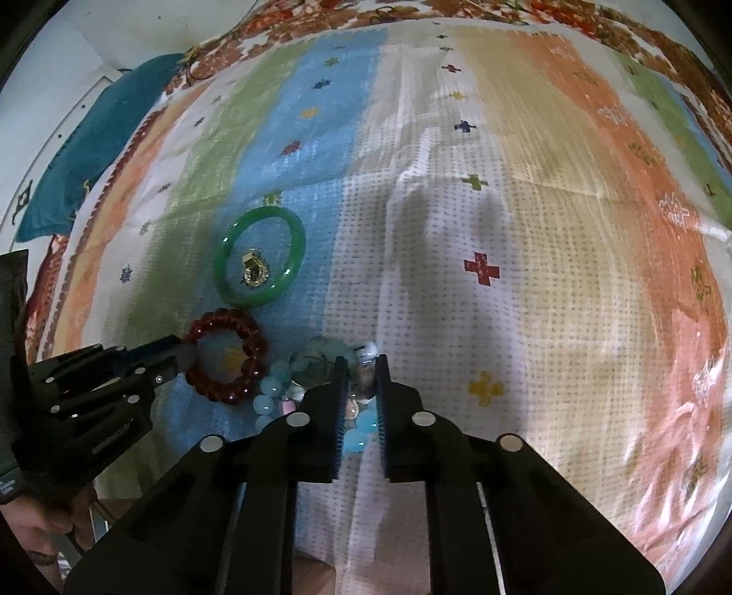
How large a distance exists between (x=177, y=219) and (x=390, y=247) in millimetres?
217

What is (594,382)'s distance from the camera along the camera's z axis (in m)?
0.102

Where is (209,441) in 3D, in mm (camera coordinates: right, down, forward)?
(-44, 40, 63)

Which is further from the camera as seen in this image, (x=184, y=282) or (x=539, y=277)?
(x=184, y=282)

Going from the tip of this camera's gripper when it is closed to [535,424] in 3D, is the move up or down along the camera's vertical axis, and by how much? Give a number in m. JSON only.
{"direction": "down", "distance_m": 0.021}

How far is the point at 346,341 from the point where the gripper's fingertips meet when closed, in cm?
2.2

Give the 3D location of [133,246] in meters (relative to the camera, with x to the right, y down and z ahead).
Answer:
(-0.262, -0.059, 0.233)

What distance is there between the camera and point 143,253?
0.731 feet

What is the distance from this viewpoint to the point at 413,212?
15.3cm

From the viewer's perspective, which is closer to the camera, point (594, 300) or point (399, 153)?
point (594, 300)

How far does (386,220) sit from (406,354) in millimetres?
77

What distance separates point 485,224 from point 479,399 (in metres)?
0.091

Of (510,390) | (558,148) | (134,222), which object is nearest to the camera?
(510,390)

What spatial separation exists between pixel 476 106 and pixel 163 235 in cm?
31.0

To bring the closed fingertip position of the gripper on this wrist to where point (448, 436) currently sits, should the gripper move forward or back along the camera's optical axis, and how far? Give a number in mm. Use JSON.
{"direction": "back", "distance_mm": 59}

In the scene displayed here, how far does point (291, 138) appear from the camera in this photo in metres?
0.215

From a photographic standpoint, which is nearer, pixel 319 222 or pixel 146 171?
pixel 319 222

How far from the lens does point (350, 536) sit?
104mm

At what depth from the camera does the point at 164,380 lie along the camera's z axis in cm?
13.0

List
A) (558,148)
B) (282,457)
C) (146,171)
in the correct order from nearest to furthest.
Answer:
(282,457), (558,148), (146,171)

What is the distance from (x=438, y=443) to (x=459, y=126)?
7.94 inches

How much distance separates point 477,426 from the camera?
108 millimetres

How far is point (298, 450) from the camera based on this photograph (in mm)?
67

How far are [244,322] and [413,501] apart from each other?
0.438 feet

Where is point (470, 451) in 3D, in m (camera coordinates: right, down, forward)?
(0.028, 0.041, 0.063)

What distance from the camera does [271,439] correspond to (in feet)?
0.223

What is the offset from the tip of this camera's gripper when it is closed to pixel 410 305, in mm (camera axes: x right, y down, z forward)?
(21, -34, 8)
